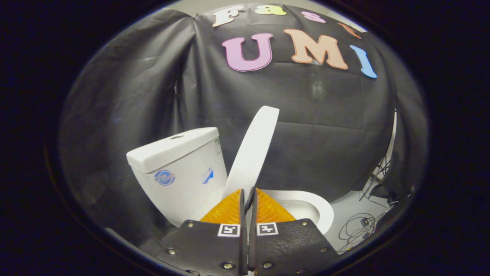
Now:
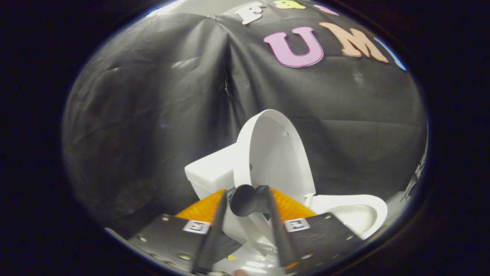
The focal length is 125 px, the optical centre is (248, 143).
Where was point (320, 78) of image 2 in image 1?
[262, 82]
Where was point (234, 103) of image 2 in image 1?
[179, 101]
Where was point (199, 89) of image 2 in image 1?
[150, 86]
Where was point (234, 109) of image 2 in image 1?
[178, 107]
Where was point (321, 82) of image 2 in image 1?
[261, 86]
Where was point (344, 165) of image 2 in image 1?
[279, 163]
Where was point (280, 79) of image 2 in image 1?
[224, 82]
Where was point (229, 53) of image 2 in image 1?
[186, 54]
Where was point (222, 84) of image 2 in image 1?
[172, 83]
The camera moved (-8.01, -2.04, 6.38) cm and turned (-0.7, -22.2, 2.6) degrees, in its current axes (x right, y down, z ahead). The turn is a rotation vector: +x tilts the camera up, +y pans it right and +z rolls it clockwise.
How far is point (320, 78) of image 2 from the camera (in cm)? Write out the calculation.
Match in image 1: (262, 82)
Lens distortion: too large to triangulate
Depth ≈ 46.8 cm
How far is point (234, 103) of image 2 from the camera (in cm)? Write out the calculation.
Match in image 1: (179, 101)
Lens distortion: too large to triangulate
Depth ≈ 67.0 cm
